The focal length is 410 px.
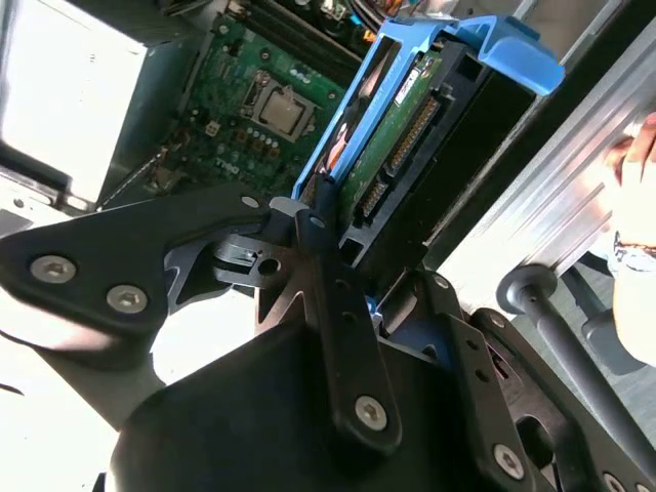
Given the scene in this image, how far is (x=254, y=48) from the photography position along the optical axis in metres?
0.383

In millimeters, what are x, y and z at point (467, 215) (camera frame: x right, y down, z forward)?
(105, -21, 302)

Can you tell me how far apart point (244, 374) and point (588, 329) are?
2.791 feet

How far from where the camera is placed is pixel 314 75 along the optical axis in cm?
39.5

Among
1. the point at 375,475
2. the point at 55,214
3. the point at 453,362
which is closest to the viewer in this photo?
the point at 375,475

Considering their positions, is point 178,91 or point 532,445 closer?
point 532,445

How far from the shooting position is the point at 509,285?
543 mm

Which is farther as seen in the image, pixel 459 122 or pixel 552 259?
pixel 552 259

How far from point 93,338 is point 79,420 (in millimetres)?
13

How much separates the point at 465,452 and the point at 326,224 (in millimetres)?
69

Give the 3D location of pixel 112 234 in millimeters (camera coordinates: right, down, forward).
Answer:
(-43, -2, 80)

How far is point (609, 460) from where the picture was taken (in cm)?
8.6

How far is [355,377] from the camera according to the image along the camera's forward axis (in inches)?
2.78

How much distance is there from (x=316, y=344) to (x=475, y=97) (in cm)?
7.5

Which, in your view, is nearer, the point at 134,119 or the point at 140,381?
the point at 140,381

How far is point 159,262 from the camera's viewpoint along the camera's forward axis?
7.9 centimetres

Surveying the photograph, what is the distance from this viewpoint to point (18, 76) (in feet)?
0.865

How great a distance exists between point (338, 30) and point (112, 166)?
0.734ft

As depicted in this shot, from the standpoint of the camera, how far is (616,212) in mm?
484

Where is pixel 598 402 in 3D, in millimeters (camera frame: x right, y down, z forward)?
(313, 183, 463)

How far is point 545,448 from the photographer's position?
0.094 m

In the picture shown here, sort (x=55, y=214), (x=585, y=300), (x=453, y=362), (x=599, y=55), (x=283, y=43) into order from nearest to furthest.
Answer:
(x=453, y=362)
(x=599, y=55)
(x=55, y=214)
(x=283, y=43)
(x=585, y=300)

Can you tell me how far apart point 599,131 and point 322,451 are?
1.681ft
